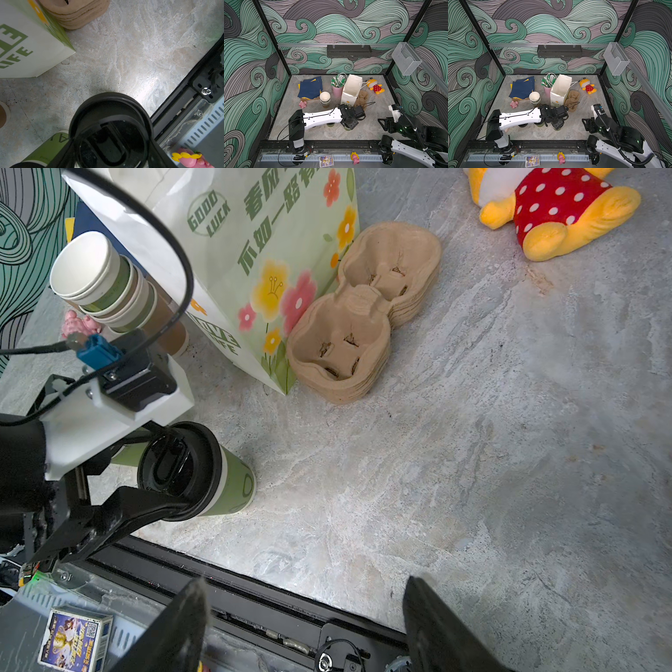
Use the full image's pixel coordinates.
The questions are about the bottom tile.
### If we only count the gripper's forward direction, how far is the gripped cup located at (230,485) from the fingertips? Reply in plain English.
The along-axis distance from the fingertips to the gripped cup located at (230,485) works out to 7.5 in.

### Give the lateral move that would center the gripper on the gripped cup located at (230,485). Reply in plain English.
For the fingers to line up with the gripped cup located at (230,485), the hand should shift 2.9 in to the left.

